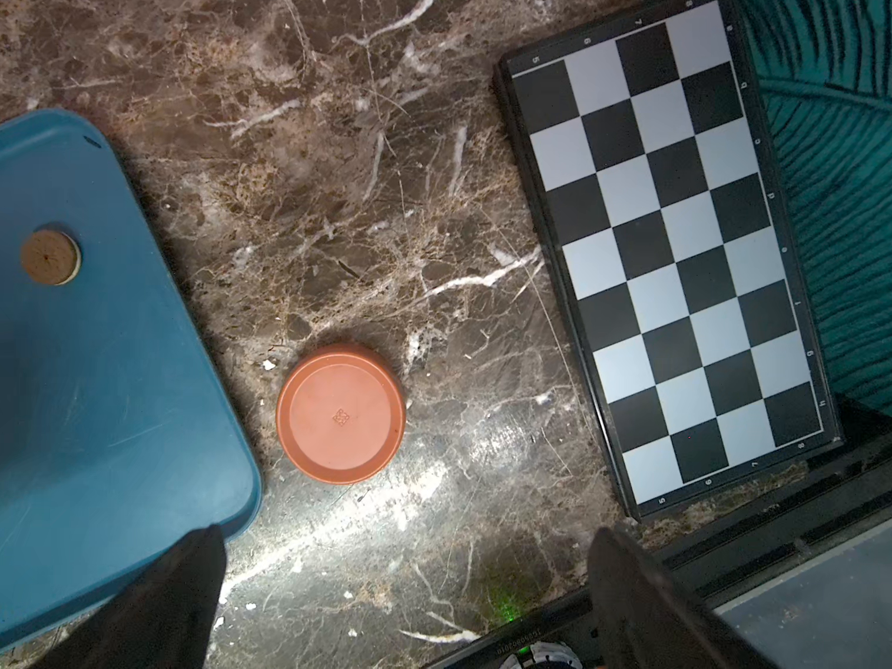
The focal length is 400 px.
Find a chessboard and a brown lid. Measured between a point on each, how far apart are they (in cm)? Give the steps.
Chessboard: pixel (630, 98), depth ≈ 23.1 cm
Brown lid: pixel (340, 407), depth ≈ 24.7 cm
Difference across the image ≈ 24.3 cm
Depth difference = 24.7 - 23.1 = 1.6 cm
Straight-line distance = √(difference across the image² + depth difference²) = √(24.3² + 1.6²) = 24.4 cm
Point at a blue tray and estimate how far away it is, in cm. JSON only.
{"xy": [73, 376], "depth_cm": 24.9}
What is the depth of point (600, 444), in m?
0.270
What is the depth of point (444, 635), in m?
0.278
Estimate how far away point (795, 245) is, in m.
0.241
